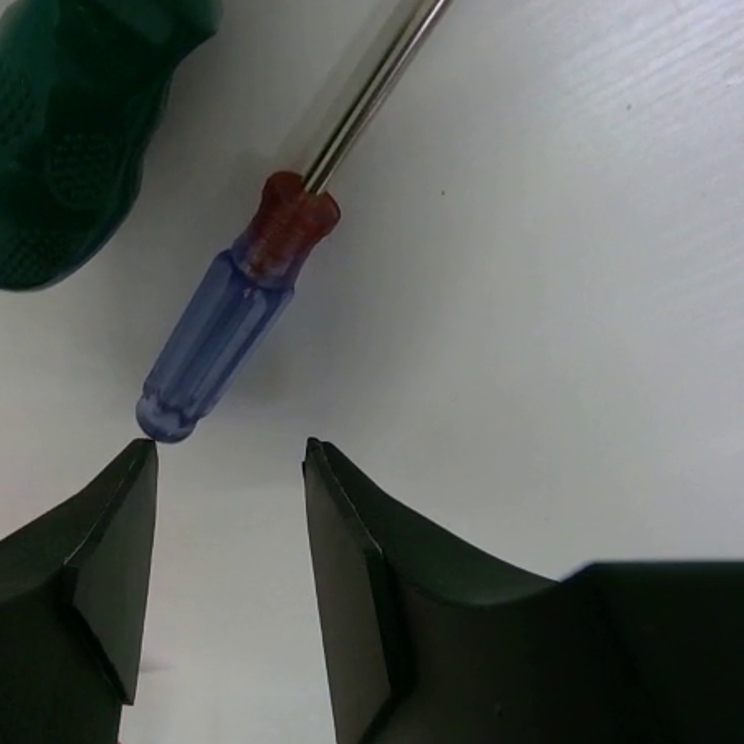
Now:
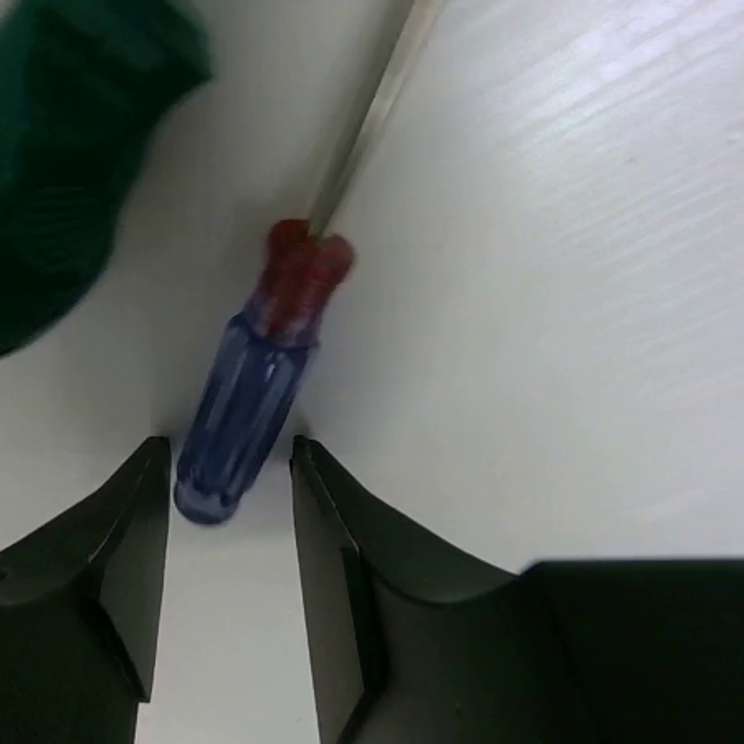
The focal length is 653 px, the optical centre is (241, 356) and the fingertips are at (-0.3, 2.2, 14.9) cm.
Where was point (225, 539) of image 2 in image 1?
[221, 495]
